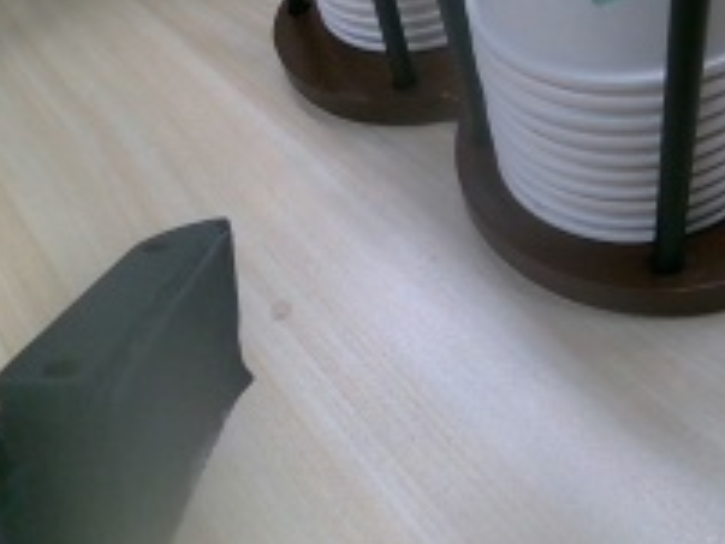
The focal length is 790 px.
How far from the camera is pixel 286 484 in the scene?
0.612 ft

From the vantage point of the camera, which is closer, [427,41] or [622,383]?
[622,383]

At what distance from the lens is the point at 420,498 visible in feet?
0.574

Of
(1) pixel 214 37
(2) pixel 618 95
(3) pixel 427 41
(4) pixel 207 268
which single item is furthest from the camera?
(1) pixel 214 37

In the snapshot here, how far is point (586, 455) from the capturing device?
16.9cm

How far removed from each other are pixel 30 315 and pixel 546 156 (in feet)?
0.517

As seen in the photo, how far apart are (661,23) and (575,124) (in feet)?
0.096

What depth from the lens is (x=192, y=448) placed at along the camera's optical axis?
0.282 feet

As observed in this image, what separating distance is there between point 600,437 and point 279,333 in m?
0.087

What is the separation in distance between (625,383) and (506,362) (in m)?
0.028

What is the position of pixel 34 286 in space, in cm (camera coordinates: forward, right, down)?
(24.8, -9.7, 0.4)

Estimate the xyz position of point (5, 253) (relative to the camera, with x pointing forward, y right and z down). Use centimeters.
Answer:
(26.0, -11.1, -0.6)

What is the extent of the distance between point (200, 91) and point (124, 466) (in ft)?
0.760

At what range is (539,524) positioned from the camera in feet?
0.538

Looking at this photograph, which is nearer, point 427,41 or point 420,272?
point 420,272

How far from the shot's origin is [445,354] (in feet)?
0.637

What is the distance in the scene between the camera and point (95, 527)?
2.81 inches

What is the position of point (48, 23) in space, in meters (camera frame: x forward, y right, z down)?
(0.344, -0.132, -0.107)

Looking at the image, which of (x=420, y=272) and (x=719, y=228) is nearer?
(x=719, y=228)

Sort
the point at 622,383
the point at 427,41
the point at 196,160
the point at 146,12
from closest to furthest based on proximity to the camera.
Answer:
the point at 622,383 → the point at 427,41 → the point at 196,160 → the point at 146,12

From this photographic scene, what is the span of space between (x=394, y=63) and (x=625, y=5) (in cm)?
10.6

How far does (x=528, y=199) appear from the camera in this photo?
0.633 feet

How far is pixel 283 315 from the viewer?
215mm
